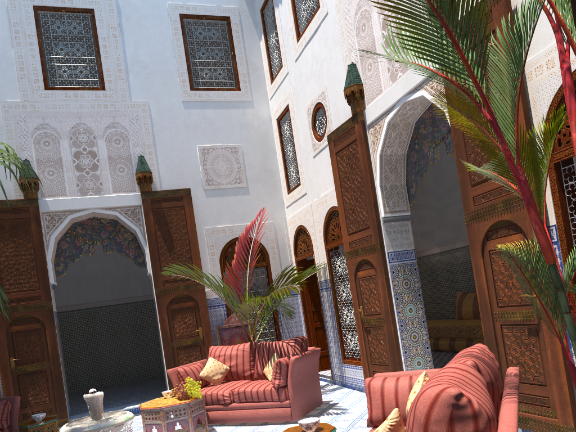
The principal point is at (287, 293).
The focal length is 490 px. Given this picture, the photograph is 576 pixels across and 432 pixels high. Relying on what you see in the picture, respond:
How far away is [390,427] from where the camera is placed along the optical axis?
64.0 inches

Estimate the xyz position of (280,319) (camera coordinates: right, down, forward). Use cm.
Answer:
(-9, 32, 624)

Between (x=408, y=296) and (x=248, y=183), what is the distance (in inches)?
114

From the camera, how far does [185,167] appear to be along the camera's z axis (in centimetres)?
598

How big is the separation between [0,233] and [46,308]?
91cm

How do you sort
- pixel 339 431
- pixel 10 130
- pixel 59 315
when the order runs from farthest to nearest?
pixel 59 315 → pixel 10 130 → pixel 339 431

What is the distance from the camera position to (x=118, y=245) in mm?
5935

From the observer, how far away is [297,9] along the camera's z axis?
537 centimetres

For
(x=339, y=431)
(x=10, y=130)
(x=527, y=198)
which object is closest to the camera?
(x=527, y=198)

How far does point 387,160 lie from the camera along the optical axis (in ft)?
13.6

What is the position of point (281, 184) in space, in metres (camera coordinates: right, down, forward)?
(-0.08, -1.41, 6.38)

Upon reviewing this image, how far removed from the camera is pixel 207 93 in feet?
20.1

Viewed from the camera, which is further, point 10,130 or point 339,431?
point 10,130

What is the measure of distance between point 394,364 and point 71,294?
5869 millimetres

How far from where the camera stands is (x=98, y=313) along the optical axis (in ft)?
26.6

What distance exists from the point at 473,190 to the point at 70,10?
17.1ft

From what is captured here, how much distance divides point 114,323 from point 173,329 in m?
2.92

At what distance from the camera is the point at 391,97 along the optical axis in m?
3.82

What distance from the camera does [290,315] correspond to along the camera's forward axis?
6182 millimetres

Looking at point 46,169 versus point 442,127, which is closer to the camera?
point 442,127

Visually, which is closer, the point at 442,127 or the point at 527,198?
the point at 527,198

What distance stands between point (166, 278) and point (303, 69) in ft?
9.07

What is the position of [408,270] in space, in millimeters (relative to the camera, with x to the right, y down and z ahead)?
(1040, -198, 4245)
